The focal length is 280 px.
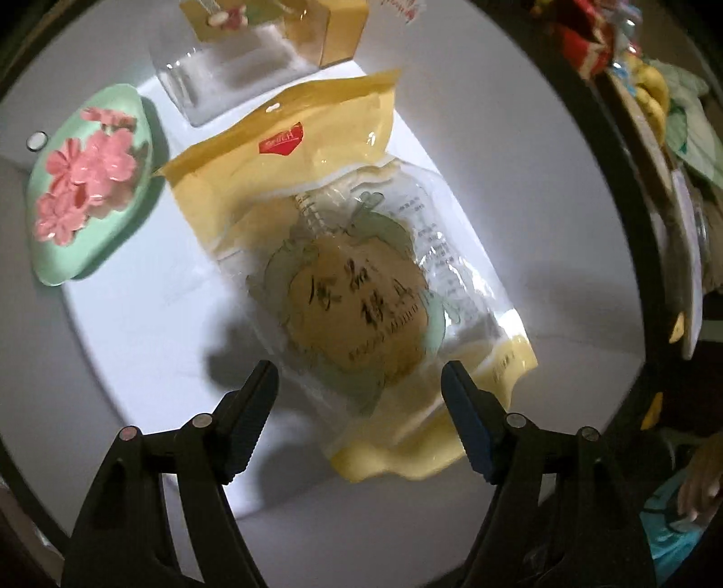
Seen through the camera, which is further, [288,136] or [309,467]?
[309,467]

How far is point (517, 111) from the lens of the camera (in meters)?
0.088

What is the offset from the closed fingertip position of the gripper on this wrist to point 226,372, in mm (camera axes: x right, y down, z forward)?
(-77, 12, 14)

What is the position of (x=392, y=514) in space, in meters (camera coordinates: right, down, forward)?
(0.015, 0.103, 0.098)

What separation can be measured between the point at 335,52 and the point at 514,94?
0.130 meters

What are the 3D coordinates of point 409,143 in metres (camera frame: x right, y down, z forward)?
(0.032, -0.097, 0.163)

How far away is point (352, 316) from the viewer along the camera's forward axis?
0.393 feet

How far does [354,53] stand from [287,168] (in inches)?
4.53

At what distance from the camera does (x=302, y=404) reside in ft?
0.500

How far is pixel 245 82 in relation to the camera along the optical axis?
0.134 meters

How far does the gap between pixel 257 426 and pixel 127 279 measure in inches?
5.22

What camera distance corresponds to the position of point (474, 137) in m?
0.123

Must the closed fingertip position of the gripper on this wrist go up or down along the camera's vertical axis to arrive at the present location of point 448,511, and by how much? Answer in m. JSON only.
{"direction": "down", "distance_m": 0.056}

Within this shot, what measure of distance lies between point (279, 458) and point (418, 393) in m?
0.102

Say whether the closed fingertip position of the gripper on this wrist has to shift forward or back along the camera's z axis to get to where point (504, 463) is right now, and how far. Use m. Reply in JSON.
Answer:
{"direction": "back", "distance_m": 0.072}

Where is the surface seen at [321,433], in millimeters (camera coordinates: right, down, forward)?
(-23, 86, 155)

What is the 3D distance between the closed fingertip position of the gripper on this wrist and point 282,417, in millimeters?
64

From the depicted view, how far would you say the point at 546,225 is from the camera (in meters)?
0.115

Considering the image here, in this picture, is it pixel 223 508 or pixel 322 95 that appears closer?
pixel 223 508

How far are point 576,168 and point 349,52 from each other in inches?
6.61

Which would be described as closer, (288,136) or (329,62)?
(288,136)

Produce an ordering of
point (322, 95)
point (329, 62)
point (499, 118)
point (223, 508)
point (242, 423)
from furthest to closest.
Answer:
point (329, 62), point (322, 95), point (499, 118), point (242, 423), point (223, 508)

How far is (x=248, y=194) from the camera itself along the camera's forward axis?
0.132 meters

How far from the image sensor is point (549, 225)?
0.368 feet

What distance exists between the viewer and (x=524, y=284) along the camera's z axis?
154 millimetres

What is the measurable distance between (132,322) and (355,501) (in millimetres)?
169

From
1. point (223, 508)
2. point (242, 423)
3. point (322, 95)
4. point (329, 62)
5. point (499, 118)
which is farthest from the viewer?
point (329, 62)
